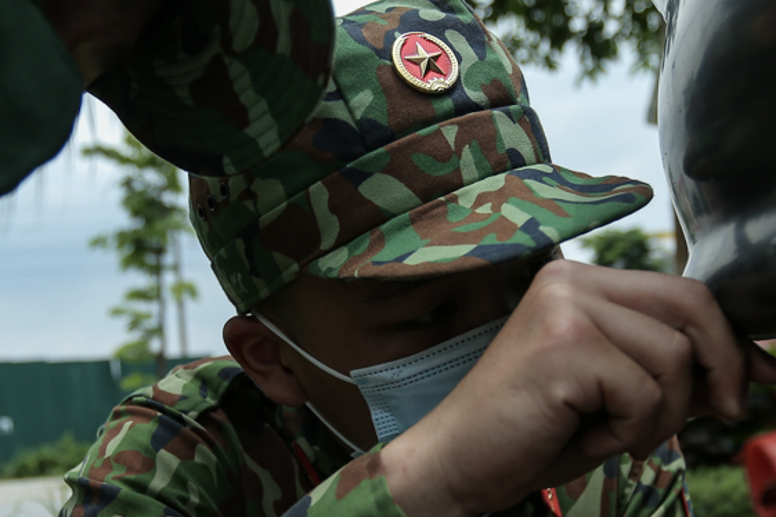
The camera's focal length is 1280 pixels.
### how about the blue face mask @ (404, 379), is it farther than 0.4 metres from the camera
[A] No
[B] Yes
B

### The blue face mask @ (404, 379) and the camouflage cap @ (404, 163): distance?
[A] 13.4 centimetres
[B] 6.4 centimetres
A

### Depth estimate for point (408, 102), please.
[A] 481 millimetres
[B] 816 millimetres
B

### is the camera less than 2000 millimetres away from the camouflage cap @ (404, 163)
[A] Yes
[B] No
A

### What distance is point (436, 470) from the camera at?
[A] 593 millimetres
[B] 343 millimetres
A

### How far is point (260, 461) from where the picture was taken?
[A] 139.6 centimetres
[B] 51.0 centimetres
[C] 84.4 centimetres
C

